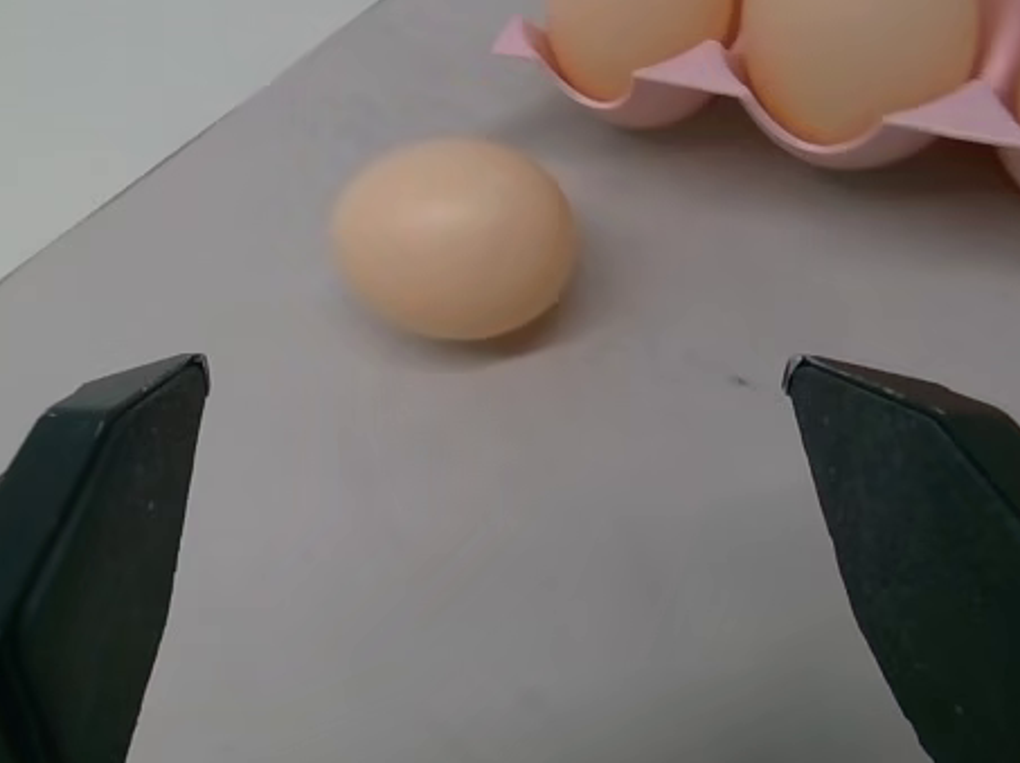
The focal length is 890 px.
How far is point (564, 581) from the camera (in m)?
0.146
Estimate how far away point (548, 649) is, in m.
0.140
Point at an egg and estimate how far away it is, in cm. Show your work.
Location: (453, 237)
Opposite edges: (334, 239), (579, 239)
Size in pixels = 579 - 334 = 245 px
Real size ≈ 4.7 cm
Distance = focal length * real size / size in pixels = 890 * 4.7 / 245 = 17.1 cm
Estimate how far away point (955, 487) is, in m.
0.073
